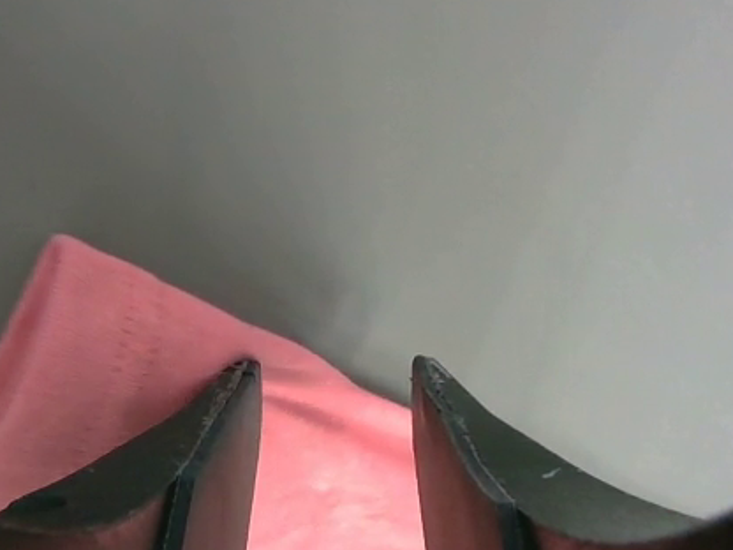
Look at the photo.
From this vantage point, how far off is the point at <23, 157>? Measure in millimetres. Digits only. 115
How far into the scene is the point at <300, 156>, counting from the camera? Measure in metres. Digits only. 0.147
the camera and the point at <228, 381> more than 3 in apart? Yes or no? yes
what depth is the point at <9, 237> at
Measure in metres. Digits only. 0.116
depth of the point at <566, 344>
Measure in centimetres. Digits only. 22.0
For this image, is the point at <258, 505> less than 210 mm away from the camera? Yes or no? yes
